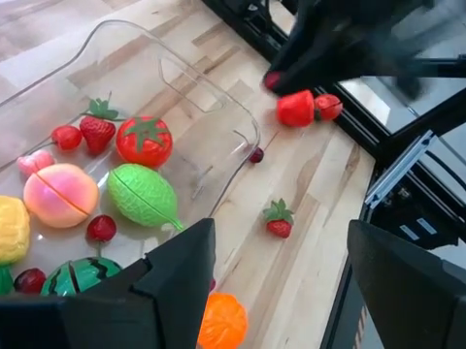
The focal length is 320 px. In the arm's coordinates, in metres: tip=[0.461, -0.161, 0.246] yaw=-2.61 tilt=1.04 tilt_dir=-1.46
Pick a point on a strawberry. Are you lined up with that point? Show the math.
Strawberry: pixel (278, 216)
Where the gripper would land, going straight down: (117, 314)
Gap right in the image ~ 0.147 m
Gap up in the image ~ 0.116 m
Image right, in the arm's axes = (cos(yaw), sin(yaw)) = (cos(-2.61), sin(-2.61)) = (-0.862, -0.507)
Image up, in the arm's axes = (-sin(yaw), cos(yaw)) = (0.507, -0.862)
Move = gap right * image right + gap up * image up = 0.147 * (-0.862, -0.507) + 0.116 * (0.507, -0.862) = (-0.068, -0.175) m
Target = tip + move = (0.461, -0.161) + (-0.068, -0.175) = (0.393, -0.336) m
Distance to move = sqrt((-0.068)**2 + (-0.175)**2) = 0.188 m
Lined up (within 0.02 m)? 0.188 >= 0.02, so no
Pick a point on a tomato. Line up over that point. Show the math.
Tomato: pixel (145, 141)
Where the gripper would land, going straight down: (117, 314)
Gap right in the image ~ -0.020 m, ignoring height (the point only appears right of the landing spot because of the viewpoint)
Gap up in the image ~ 0.145 m
Image right, in the arm's axes = (cos(yaw), sin(yaw)) = (cos(-2.61), sin(-2.61)) = (-0.862, -0.507)
Image up, in the arm's axes = (-sin(yaw), cos(yaw)) = (0.507, -0.862)
Move = gap right * image right + gap up * image up = -0.020 * (-0.862, -0.507) + 0.145 * (0.507, -0.862) = (0.091, -0.115) m
Target = tip + move = (0.461, -0.161) + (0.091, -0.115) = (0.552, -0.276) m
Distance to move = sqrt(0.091**2 + (-0.115)**2) = 0.147 m
Already lined up (within 0.02 m)? 0.147 >= 0.02, so no
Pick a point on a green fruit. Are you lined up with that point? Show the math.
Green fruit: pixel (142, 193)
Where the gripper would land, going straight down: (117, 314)
Gap right in the image ~ -0.012 m, ignoring height (the point only appears right of the landing spot because of the viewpoint)
Gap up in the image ~ 0.093 m
Image right, in the arm's axes = (cos(yaw), sin(yaw)) = (cos(-2.61), sin(-2.61)) = (-0.862, -0.507)
Image up, in the arm's axes = (-sin(yaw), cos(yaw)) = (0.507, -0.862)
Move = gap right * image right + gap up * image up = -0.012 * (-0.862, -0.507) + 0.093 * (0.507, -0.862) = (0.057, -0.074) m
Target = tip + move = (0.461, -0.161) + (0.057, -0.074) = (0.518, -0.235) m
Distance to move = sqrt(0.057**2 + (-0.074)**2) = 0.093 m
Lined up (within 0.02 m)? 0.093 >= 0.02, so no
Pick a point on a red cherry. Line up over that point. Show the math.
Red cherry: pixel (101, 227)
Where the gripper would land, going straight down: (117, 314)
Gap right in the image ~ -0.034 m
Gap up in the image ~ 0.064 m
Image right, in the arm's axes = (cos(yaw), sin(yaw)) = (cos(-2.61), sin(-2.61)) = (-0.862, -0.507)
Image up, in the arm's axes = (-sin(yaw), cos(yaw)) = (0.507, -0.862)
Move = gap right * image right + gap up * image up = -0.034 * (-0.862, -0.507) + 0.064 * (0.507, -0.862) = (0.062, -0.038) m
Target = tip + move = (0.461, -0.161) + (0.062, -0.038) = (0.523, -0.199) m
Distance to move = sqrt(0.062**2 + (-0.038)**2) = 0.073 m
Already lined up (within 0.02 m)? 0.073 >= 0.02, so no
